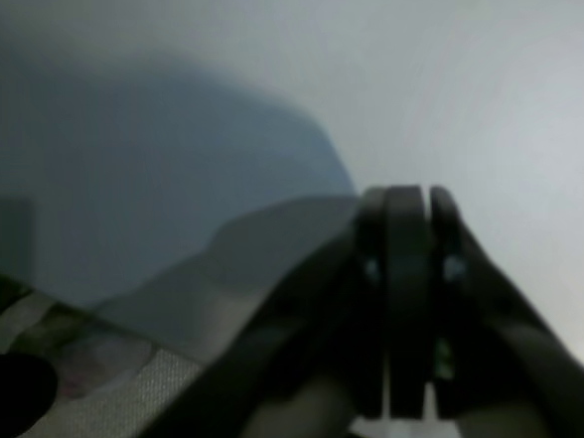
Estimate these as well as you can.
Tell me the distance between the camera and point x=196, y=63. Approx. 13.5 centimeters.
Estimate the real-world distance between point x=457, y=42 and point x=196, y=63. Approx. 6.2 centimeters.
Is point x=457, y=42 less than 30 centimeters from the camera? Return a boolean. True
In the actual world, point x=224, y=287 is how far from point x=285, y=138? Approx. 3.8 centimeters.
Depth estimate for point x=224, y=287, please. Approx. 13.4 centimeters.
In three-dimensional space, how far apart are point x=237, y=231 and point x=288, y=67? Approx. 4.1 centimeters.
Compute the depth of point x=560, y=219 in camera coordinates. Approx. 12.6 centimeters.
